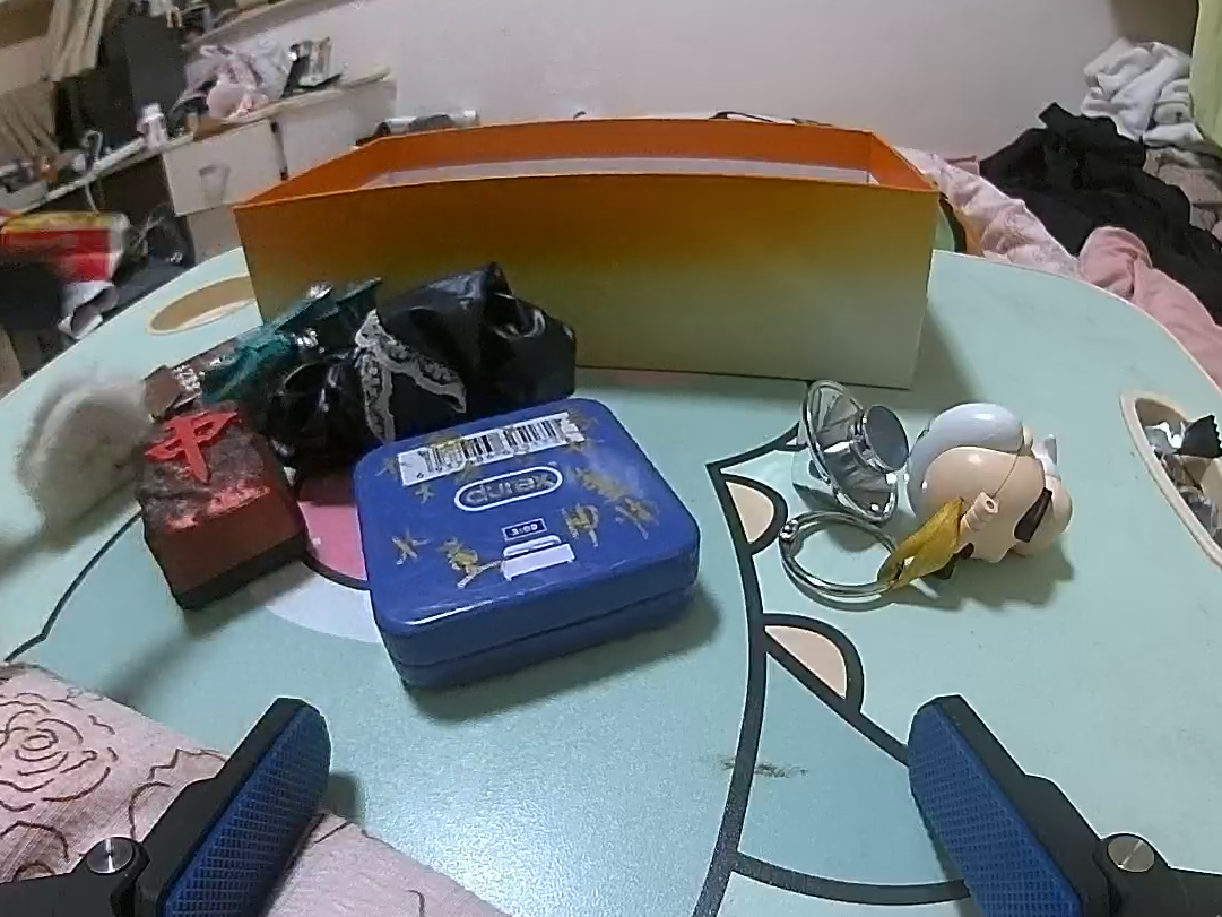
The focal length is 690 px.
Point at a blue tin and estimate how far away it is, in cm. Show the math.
Position in the image: (520, 536)
Edges: (366, 582), (673, 494)
Size in pixels = √((673 - 366)² + (582 - 494)²) = 319 px
Physical size ≈ 6.4 cm
Distance from the camera = focal length · physical size / size in pixels = 690 · 6.4 / 319 = 13.8 cm
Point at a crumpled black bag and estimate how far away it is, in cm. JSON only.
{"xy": [458, 353], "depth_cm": 16.9}
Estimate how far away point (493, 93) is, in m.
1.377
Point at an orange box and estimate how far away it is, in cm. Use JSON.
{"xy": [583, 248], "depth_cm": 19.6}
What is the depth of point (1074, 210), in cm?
79.8
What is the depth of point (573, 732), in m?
0.123
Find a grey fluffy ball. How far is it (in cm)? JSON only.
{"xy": [74, 439], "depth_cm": 16.8}
